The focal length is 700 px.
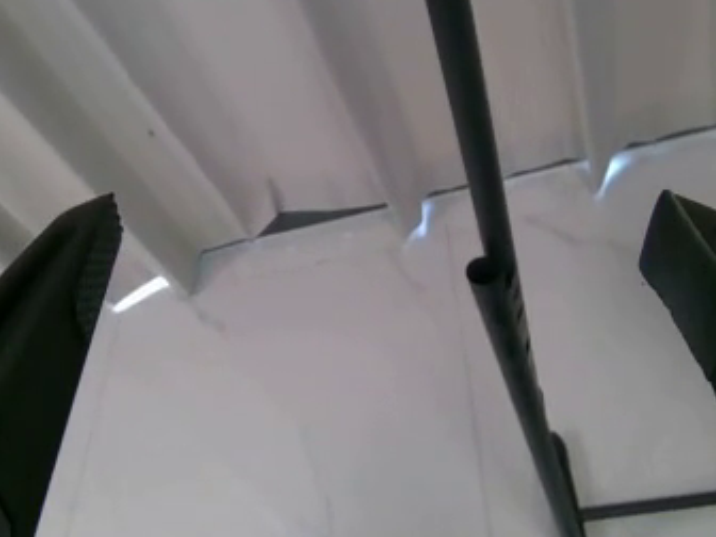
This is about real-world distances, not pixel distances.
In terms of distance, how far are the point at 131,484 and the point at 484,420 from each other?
0.68 m

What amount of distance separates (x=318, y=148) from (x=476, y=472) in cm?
69.1

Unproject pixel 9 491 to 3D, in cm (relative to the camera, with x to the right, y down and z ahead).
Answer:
(-7.6, 4.9, 15.0)

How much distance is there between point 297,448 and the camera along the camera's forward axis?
126.7 cm

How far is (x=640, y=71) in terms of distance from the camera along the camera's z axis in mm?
1312

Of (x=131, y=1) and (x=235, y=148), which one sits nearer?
(x=131, y=1)

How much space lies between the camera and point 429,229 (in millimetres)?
1462

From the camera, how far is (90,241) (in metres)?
0.20

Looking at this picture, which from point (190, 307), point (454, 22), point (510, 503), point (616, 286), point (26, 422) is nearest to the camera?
point (26, 422)

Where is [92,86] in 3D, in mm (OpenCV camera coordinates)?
(-493, -337, 1247)

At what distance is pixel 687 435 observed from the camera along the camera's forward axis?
3.587 feet

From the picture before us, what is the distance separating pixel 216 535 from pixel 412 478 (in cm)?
35.8

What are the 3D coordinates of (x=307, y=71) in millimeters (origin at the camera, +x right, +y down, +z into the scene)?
(-93, -361, 1251)

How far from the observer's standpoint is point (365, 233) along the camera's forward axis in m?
1.50

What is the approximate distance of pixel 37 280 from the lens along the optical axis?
0.18 metres

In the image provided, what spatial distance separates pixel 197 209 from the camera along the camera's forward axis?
1.51 m

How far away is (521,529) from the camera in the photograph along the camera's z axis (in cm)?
108.2

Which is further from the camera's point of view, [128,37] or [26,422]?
[128,37]

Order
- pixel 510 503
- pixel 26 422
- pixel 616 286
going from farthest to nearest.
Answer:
pixel 616 286 > pixel 510 503 > pixel 26 422

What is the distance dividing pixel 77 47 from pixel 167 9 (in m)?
0.18

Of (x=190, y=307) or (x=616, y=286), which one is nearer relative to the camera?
(x=616, y=286)

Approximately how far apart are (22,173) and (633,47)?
3.858 ft

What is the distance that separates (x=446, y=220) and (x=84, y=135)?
74.3cm
